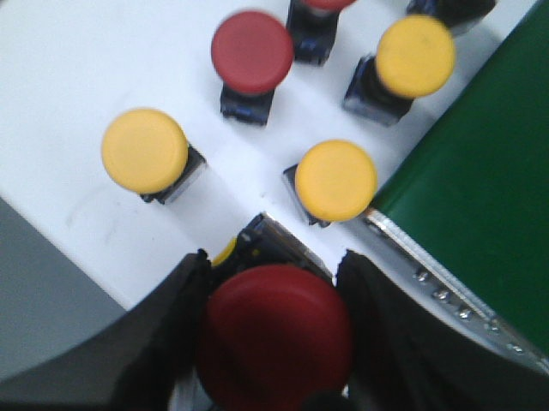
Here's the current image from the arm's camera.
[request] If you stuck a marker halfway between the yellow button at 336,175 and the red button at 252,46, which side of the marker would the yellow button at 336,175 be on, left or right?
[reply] right
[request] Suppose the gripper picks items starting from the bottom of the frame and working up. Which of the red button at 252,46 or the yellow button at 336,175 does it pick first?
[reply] the yellow button
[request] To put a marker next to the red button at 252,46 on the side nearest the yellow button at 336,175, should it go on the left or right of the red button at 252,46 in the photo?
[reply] right
